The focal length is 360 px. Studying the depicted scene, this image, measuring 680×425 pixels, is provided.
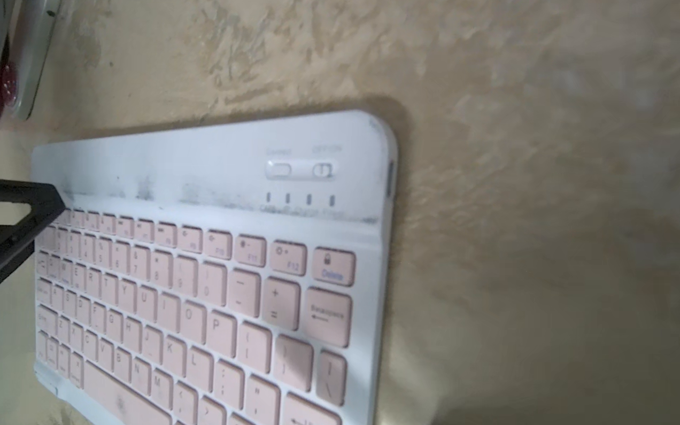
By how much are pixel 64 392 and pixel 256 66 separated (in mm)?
220

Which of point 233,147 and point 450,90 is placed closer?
point 450,90

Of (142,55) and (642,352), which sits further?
(142,55)

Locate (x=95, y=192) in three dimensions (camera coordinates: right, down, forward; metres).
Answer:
(-0.131, -0.010, 0.178)

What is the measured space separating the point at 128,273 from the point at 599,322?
17.8 centimetres

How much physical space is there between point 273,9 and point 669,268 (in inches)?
4.96

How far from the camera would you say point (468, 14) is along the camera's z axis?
0.330 ft

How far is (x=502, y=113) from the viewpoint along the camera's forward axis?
95 mm

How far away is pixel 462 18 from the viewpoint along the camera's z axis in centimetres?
10.1

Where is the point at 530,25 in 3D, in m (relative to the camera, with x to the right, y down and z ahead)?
(0.042, -0.039, 0.094)

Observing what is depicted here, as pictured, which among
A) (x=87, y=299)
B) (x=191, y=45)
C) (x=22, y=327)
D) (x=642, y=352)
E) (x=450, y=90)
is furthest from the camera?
(x=22, y=327)

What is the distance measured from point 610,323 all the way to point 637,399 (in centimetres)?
1.5

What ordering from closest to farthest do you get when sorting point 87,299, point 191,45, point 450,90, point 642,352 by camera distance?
1. point 642,352
2. point 450,90
3. point 191,45
4. point 87,299

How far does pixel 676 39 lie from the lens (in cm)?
8.3

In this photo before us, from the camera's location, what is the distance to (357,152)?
0.105 m

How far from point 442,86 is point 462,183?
0.080 feet

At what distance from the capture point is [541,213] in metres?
0.090

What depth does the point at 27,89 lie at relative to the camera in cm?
22.4

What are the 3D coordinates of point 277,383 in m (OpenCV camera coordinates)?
(-0.022, 0.055, 0.118)

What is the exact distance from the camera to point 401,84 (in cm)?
10.8

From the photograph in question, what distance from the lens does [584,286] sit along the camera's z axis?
0.086 m

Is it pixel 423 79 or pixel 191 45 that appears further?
pixel 191 45

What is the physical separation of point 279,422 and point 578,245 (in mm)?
99
